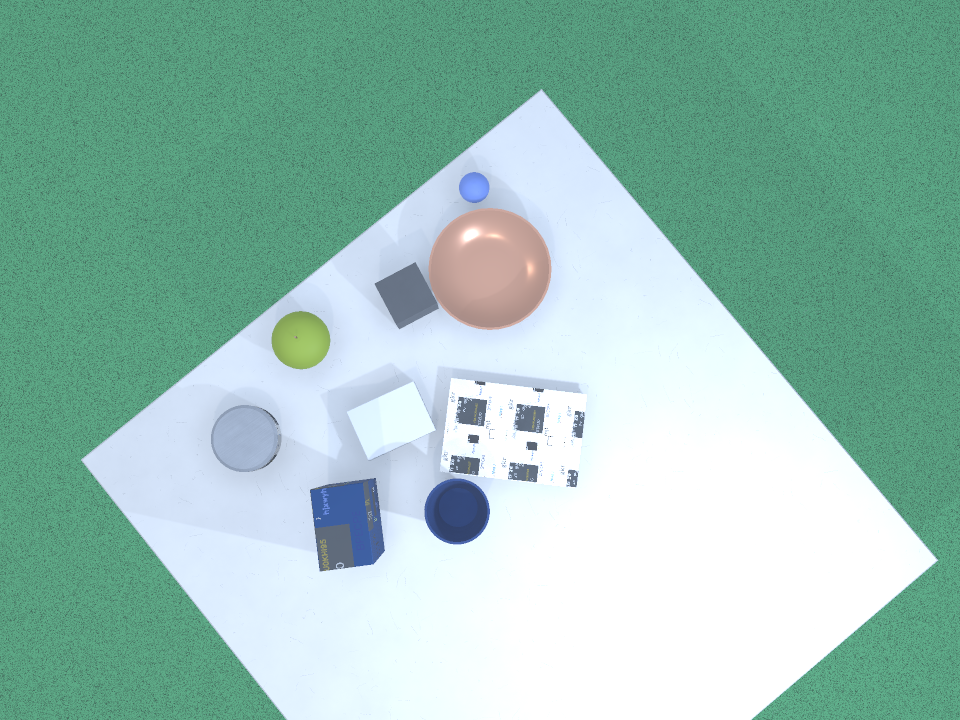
In the real scene, the can near (246,438) and the cup near (457,511) are separated by twenty-eight centimetres, point to point.
Of pixel (756,257) and the cup near (457,511), the one farther from the camera is pixel (756,257).
The distance separating the bowl near (490,268) and the box near (347,524) is roughly thirty-nine centimetres.
Straight-line distance, pixel (838,368) to pixel (247,418): one hundred seventeen centimetres.
